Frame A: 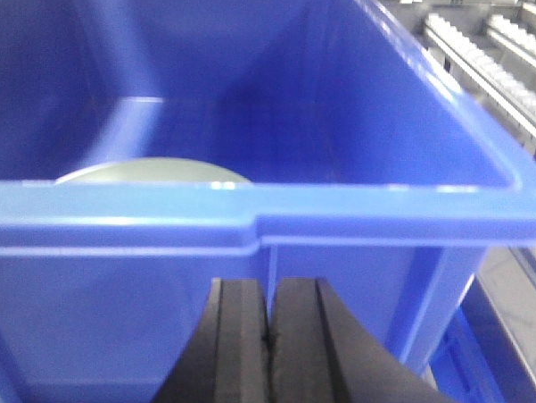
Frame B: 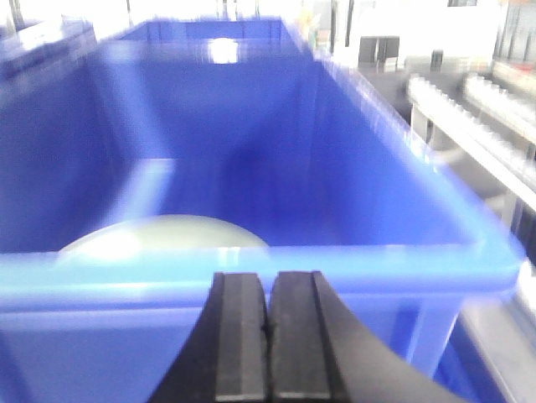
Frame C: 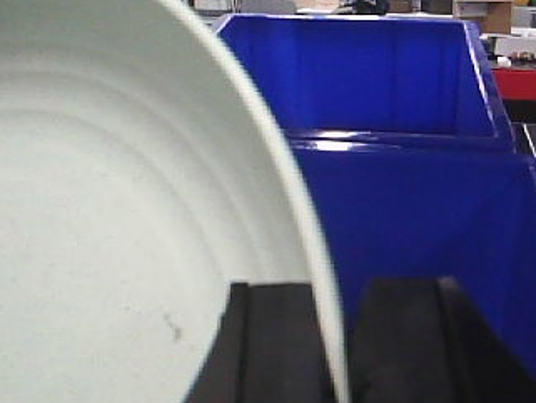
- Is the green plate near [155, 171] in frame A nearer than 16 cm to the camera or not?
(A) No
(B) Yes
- A
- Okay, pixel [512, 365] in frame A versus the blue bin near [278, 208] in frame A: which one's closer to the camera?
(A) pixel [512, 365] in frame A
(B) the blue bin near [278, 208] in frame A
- B
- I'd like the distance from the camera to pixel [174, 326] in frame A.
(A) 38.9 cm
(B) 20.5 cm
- B
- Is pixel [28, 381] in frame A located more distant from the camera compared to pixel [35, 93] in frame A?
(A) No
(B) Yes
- A
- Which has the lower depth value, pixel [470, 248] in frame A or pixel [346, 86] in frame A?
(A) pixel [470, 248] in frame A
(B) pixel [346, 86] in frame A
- A
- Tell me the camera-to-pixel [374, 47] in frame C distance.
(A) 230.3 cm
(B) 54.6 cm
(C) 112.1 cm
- C
